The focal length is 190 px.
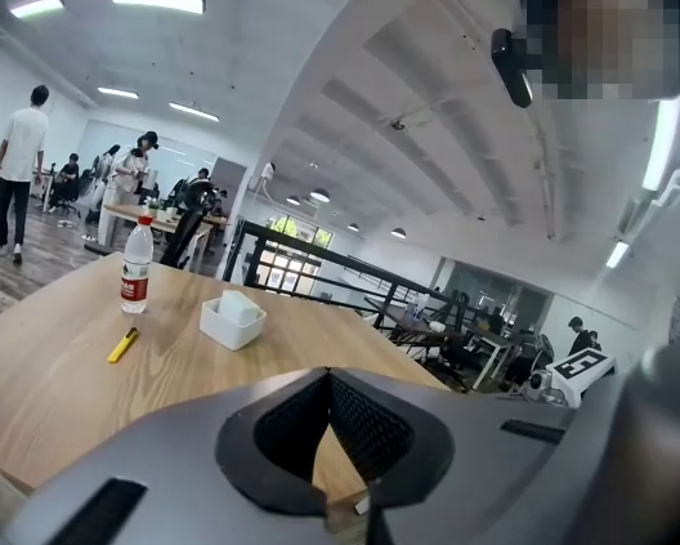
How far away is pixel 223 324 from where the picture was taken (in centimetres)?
37.9

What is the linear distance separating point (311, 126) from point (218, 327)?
451.4 cm

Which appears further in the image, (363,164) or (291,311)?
(363,164)

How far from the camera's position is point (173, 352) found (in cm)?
28.5

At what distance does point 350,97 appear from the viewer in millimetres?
2572

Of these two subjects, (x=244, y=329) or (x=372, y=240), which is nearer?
(x=244, y=329)

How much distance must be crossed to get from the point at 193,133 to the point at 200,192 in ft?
16.080

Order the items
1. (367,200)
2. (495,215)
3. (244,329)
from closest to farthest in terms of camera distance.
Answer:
(244,329) → (495,215) → (367,200)

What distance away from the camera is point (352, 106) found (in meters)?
2.763

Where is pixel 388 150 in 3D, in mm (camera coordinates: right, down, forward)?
(1032, -2560, 3645)

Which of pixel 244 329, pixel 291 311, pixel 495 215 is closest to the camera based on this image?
pixel 244 329

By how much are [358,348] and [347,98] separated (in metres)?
3.729

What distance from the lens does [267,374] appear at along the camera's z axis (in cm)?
36.4

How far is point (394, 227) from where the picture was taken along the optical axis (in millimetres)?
5856

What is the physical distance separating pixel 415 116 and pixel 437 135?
1.804 feet

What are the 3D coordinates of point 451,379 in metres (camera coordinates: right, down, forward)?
(1.508, 1.430, 2.243)

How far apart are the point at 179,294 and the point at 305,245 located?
95.9cm

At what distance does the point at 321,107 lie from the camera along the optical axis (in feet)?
9.658

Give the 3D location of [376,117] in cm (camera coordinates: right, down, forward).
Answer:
(67.6, -272.6, 288.9)

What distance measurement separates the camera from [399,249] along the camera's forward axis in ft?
18.840

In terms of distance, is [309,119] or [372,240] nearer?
[309,119]

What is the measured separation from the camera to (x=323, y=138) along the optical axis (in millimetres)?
3826

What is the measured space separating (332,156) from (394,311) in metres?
4.248
